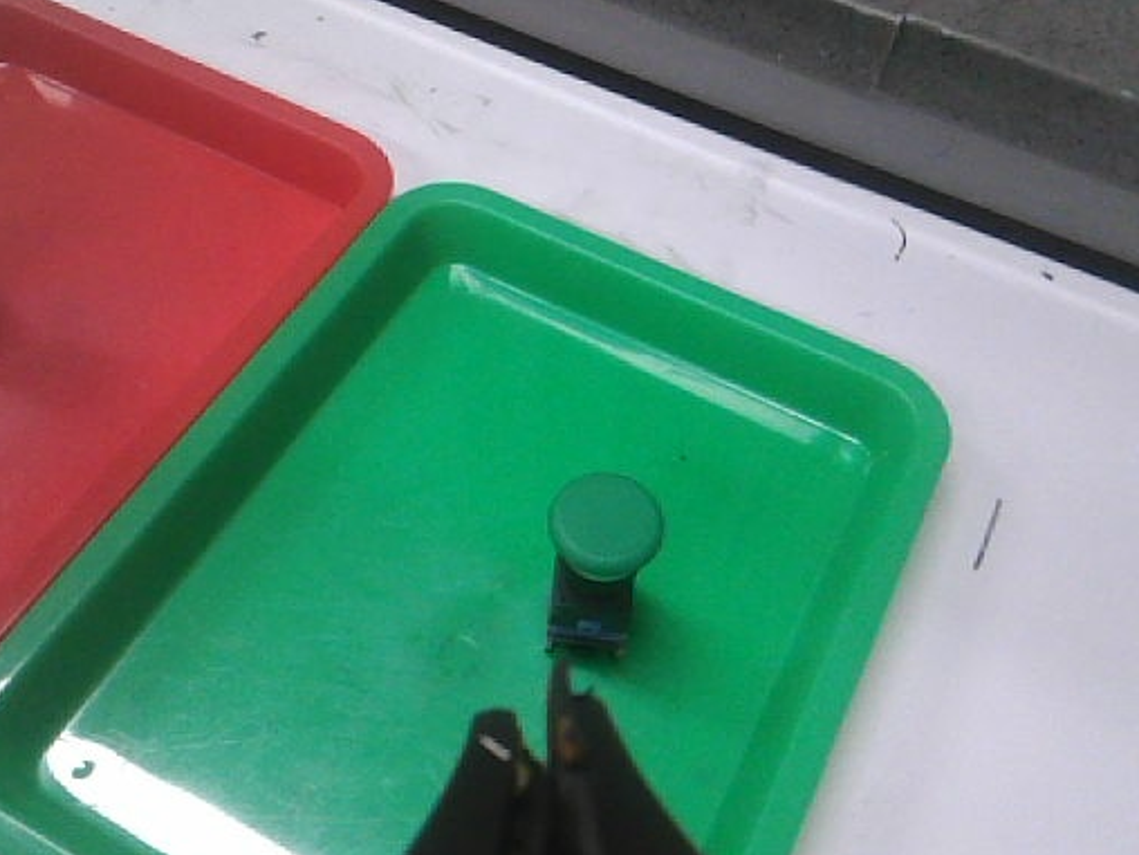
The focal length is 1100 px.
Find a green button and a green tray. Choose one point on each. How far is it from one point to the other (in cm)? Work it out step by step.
Green button: at (602, 550), depth ~ 35.0 cm
Green tray: at (375, 562), depth ~ 42.5 cm
Gap in the image plane ~ 8.2 cm
Depth gap = 42.5 - 35.0 = 7.5 cm
Distance = sqrt(gap in the image plane**2 + depth gap**2) = sqrt(8.2**2 + 7.5**2) = 11.1 cm
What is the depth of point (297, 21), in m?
0.60
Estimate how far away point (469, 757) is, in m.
0.10
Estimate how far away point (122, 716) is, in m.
0.39
